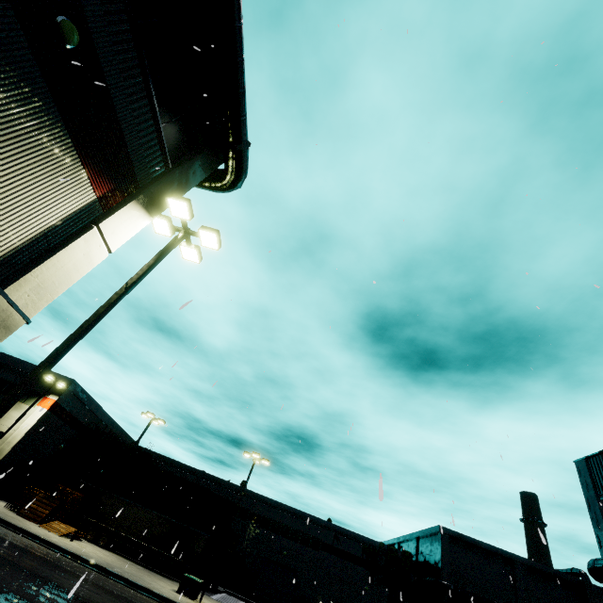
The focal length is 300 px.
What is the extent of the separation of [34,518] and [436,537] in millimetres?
51249

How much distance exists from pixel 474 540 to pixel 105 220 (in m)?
59.7

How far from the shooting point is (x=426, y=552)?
48062 millimetres

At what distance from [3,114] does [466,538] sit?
6144cm

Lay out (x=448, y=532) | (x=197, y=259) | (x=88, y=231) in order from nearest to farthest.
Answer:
(x=88, y=231) → (x=197, y=259) → (x=448, y=532)

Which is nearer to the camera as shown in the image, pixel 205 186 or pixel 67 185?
pixel 67 185

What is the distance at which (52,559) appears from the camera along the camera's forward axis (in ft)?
54.2

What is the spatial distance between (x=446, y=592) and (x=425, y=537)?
9407 millimetres

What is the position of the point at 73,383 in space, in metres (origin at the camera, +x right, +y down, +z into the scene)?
(-24.50, 8.88, 32.47)

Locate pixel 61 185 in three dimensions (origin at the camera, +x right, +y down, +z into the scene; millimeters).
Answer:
(-5300, -2572, 6664)

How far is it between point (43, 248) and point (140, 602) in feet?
63.5

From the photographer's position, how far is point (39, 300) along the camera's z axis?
22.0 ft

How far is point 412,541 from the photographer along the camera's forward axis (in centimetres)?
5416

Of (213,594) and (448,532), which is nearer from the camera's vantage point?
(213,594)

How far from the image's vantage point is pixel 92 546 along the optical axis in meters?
24.7

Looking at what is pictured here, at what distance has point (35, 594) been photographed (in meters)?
10.7

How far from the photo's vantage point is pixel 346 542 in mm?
42812

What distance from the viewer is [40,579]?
12383 mm

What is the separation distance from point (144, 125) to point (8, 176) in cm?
386

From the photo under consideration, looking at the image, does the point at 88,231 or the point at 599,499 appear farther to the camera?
the point at 599,499

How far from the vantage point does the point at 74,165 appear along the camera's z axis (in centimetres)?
682

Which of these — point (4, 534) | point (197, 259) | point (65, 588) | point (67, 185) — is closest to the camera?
point (67, 185)

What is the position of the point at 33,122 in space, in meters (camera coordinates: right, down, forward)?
(-5.17, -3.46, 5.81)
